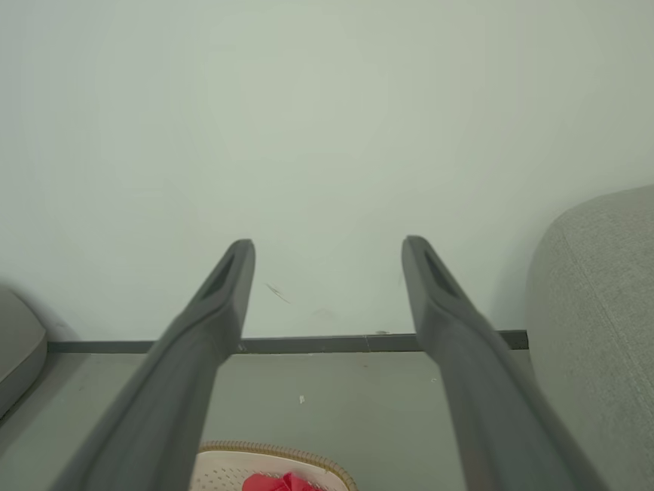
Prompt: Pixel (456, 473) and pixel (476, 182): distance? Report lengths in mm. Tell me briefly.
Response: approx 398 millimetres

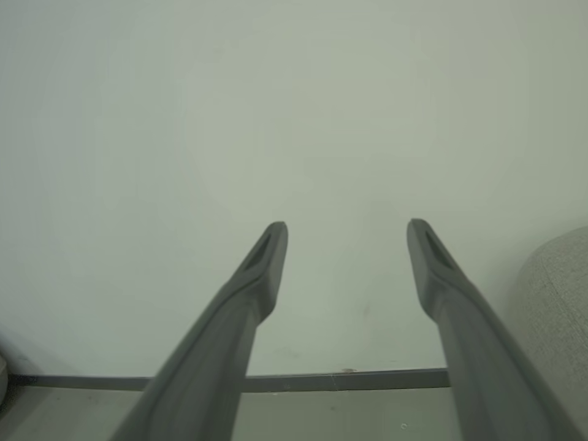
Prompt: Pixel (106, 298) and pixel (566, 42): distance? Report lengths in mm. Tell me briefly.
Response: approx 777 millimetres

